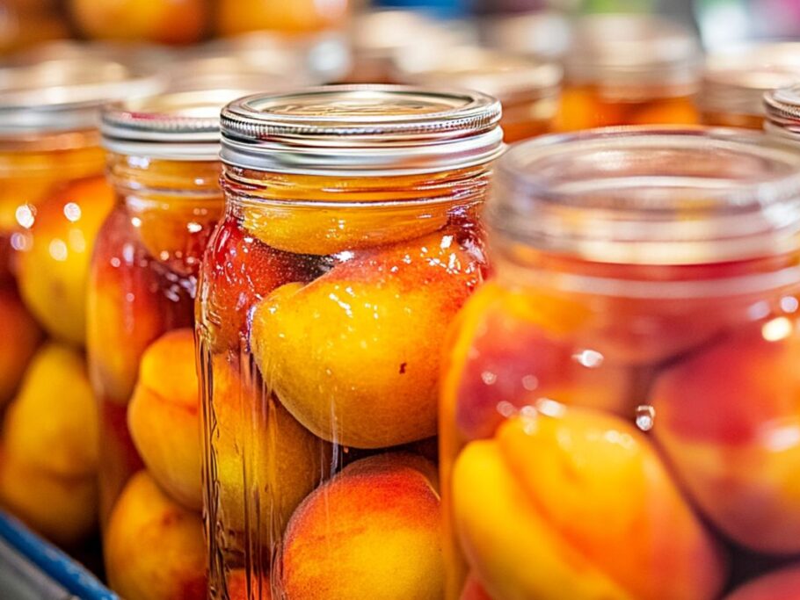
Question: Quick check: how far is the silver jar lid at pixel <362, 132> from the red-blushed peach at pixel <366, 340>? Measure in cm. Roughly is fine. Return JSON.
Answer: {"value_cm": 6}

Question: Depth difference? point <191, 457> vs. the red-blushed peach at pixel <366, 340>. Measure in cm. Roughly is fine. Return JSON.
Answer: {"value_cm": 9}

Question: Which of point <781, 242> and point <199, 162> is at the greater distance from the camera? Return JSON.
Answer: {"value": "point <199, 162>"}

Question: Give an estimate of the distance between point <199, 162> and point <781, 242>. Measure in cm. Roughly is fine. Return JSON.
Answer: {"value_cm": 24}

